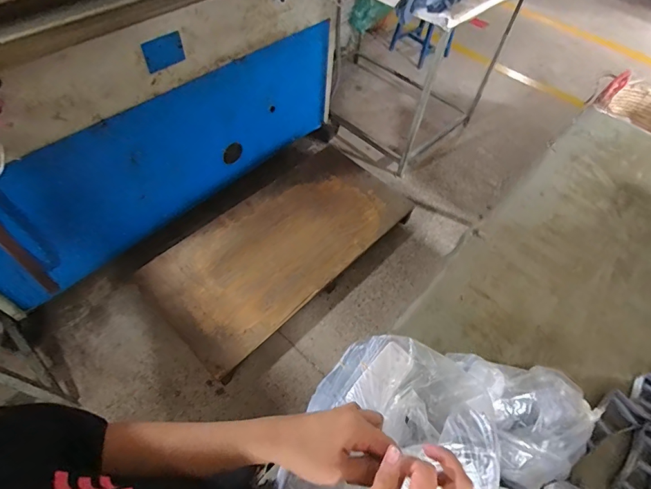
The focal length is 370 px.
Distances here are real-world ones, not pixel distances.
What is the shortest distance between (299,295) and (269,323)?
0.173m

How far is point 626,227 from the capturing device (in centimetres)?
103.7

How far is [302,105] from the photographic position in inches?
76.33

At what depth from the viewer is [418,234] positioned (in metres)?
1.949

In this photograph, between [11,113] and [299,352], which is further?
[299,352]

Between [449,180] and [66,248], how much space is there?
2016 mm

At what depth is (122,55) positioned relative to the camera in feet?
3.719

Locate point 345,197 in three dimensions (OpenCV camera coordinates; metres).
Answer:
(0.102, -0.237, 1.879)

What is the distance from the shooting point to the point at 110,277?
5.907 feet

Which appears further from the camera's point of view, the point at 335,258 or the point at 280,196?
the point at 280,196

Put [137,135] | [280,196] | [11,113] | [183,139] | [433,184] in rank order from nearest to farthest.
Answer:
1. [11,113]
2. [137,135]
3. [183,139]
4. [280,196]
5. [433,184]

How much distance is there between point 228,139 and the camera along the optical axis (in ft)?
5.807

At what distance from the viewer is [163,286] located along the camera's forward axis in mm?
1624

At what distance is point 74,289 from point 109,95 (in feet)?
3.199

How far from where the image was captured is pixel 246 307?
1558 millimetres

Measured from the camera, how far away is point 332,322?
168.5 cm

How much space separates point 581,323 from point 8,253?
171.7 centimetres

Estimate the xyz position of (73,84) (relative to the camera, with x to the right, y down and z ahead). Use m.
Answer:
(-0.748, -0.473, 1.109)

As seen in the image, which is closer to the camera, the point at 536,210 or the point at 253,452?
the point at 253,452

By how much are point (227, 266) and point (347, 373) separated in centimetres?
121.6

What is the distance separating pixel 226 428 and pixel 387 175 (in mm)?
1980

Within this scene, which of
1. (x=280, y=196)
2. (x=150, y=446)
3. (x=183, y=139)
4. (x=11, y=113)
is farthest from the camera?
(x=280, y=196)

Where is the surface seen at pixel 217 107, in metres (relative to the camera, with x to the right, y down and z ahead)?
(-0.468, -0.593, 1.616)
